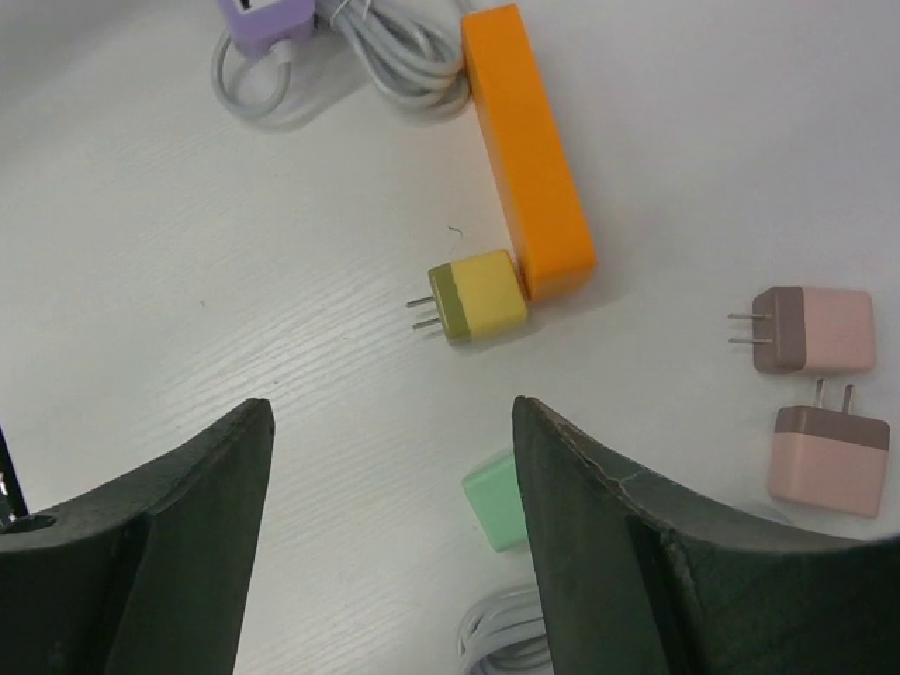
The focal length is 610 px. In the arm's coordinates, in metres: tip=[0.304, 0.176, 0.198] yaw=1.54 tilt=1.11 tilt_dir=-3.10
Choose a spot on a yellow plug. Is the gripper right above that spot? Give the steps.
Yellow plug: at (476, 296)
Spot straight below the gripper: (441, 444)
Offset right in the picture ≈ 0.021 m
Offset up in the picture ≈ 0.075 m
Picture right, in the arm's axes = (cos(yaw), sin(yaw)) = (cos(1.54), sin(1.54)) = (0.031, 1.000)
Picture up, in the arm's axes = (-sin(yaw), cos(yaw)) = (-1.000, 0.031)
Move = offset right × picture right + offset up × picture up = 0.021 × (0.031, 1.000) + 0.075 × (-1.000, 0.031) = (-0.074, 0.023) m
Goal = tip + move = (0.304, 0.176) + (-0.074, 0.023) = (0.230, 0.199) m
Length of the move = √((-0.074)² + 0.023²) = 0.077 m
Lined up (within 0.02 m)? 0.077 ≥ 0.02, so no
